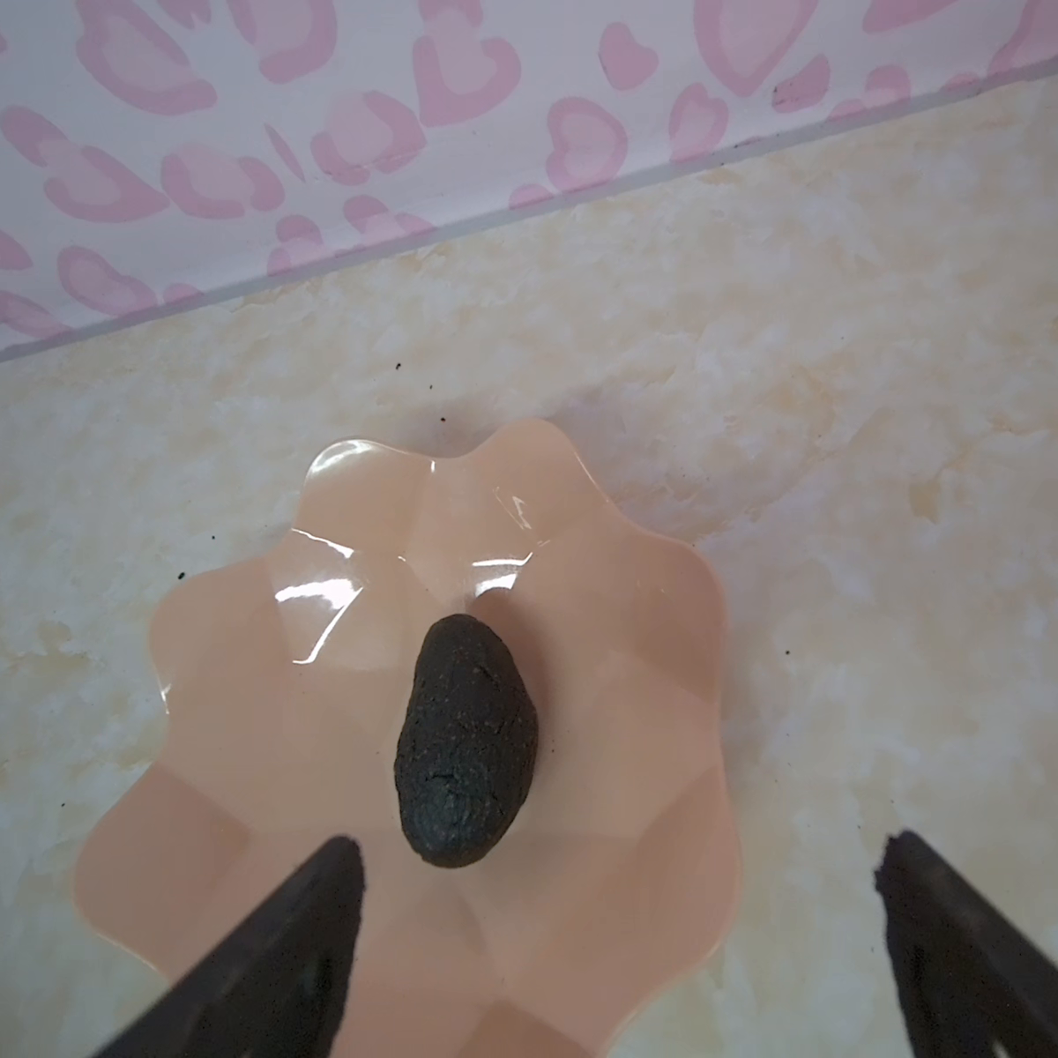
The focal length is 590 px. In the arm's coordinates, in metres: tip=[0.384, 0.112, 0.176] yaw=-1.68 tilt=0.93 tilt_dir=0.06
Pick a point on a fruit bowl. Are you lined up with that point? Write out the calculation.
Fruit bowl: pixel (511, 953)
Going straight down, the gripper lands at: (683, 848)
Offset right in the picture ≈ -0.069 m
Offset up in the picture ≈ -0.034 m
Picture right, in the arm's axes = (cos(yaw), sin(yaw)) = (cos(-1.68), sin(-1.68)) = (-0.109, -0.994)
Picture up, in the arm's axes = (-sin(yaw), cos(yaw)) = (0.994, -0.109)
Move = offset right × picture right + offset up × picture up = -0.069 × (-0.109, -0.994) + (-0.034) × (0.994, -0.109) = (-0.026, 0.072) m
New position = tip + move = (0.384, 0.112) + (-0.026, 0.072) = (0.358, 0.184) m
Distance to move = √((-0.026)² + 0.072²) = 0.077 m
Lined up (within 0.02 m)? 0.077 ≥ 0.02, so no
